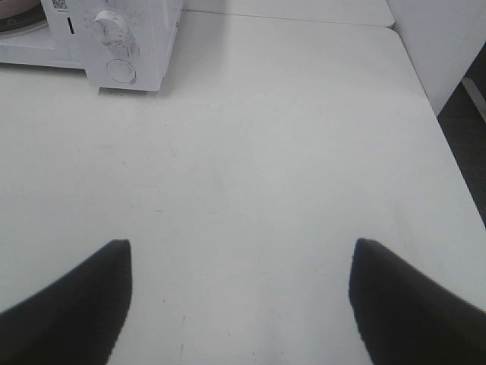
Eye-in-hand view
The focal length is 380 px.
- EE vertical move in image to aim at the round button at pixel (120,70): up
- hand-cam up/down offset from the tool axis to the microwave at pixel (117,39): up: 5.3 centimeters
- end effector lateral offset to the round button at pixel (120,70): left: 14.7 centimeters
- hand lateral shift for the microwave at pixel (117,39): left: 13.4 centimeters
